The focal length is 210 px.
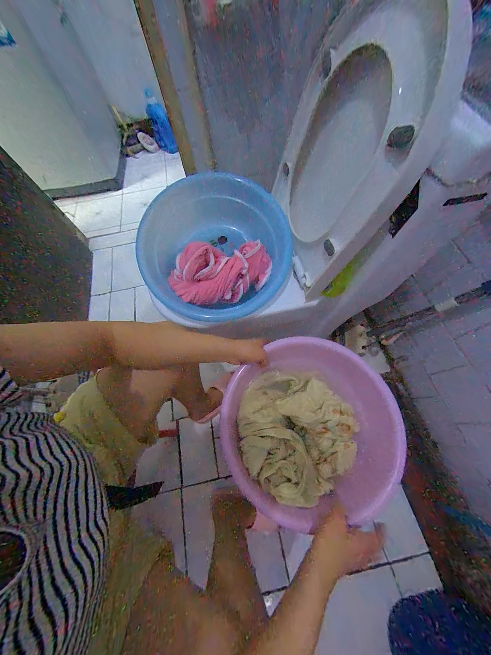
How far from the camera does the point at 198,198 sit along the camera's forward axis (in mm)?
523

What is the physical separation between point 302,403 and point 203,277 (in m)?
0.371

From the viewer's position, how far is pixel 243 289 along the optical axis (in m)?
0.549

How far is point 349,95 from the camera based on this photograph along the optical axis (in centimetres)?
34.1

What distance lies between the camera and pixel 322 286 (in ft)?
1.559

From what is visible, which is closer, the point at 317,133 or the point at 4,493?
the point at 4,493

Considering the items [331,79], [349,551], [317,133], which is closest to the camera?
[349,551]

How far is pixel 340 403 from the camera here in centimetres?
43.8

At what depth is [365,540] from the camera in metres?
0.316

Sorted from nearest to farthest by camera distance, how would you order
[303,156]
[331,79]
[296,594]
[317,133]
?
1. [296,594]
2. [331,79]
3. [317,133]
4. [303,156]

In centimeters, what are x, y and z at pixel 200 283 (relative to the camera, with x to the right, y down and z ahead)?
(-11.1, -10.9, 52.1)

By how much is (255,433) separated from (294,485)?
0.113 meters

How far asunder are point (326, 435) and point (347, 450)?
43 millimetres

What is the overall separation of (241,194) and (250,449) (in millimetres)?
582

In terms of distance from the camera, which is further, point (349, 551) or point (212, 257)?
point (212, 257)

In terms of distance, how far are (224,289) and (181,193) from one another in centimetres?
24.7

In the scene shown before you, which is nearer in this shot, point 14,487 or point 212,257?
point 14,487

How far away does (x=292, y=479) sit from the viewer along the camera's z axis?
389mm

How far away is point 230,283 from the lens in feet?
1.739

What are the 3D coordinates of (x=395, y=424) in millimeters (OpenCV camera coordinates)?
(303, 195, 422)

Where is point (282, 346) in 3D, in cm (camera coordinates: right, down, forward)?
(8.2, 4.2, 46.4)

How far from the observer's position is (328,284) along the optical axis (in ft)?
1.544

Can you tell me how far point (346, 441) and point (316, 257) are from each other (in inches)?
15.38
